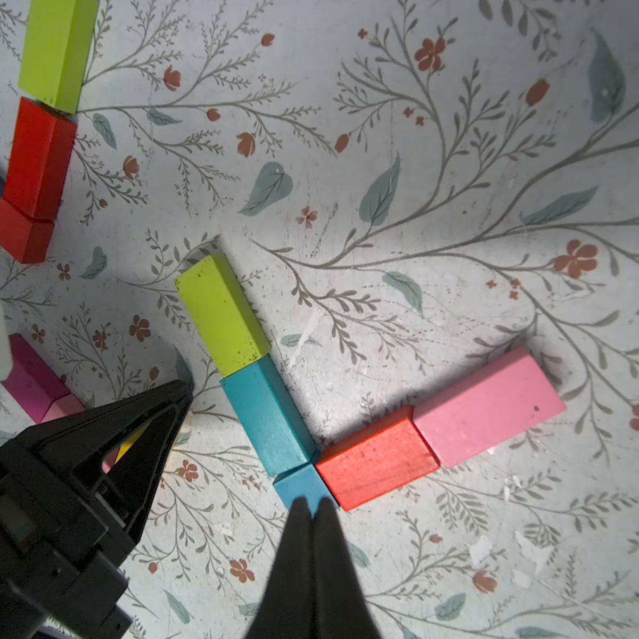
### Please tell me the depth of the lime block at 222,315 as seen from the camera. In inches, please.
~7.8 inches

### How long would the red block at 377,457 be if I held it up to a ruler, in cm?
~5.9 centimeters

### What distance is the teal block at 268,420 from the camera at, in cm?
~20.1 centimeters

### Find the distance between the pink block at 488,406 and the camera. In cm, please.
~16.6 centimeters

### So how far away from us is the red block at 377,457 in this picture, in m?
~0.186 meters

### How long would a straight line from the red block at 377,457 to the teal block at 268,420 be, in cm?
~6.2 centimeters

